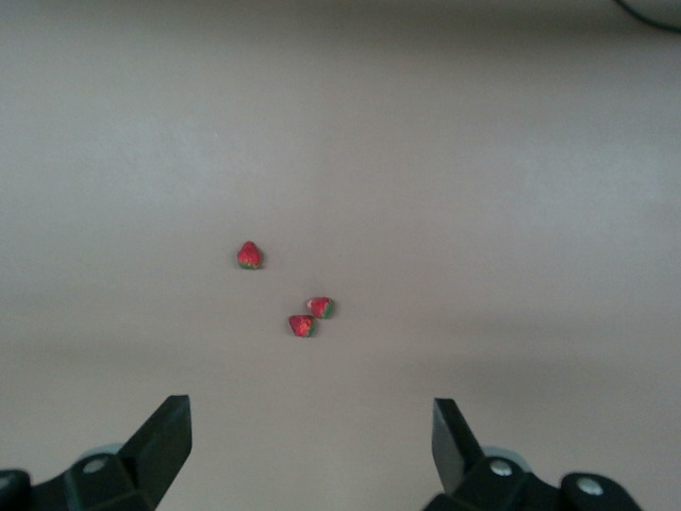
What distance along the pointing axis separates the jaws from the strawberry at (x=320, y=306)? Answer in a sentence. Only counting the approach direction, the strawberry at (x=320, y=306) is forward of the fingertip plane by 410 mm.
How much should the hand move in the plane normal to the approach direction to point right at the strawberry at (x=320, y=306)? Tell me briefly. Move 17 mm left and 56 mm down.
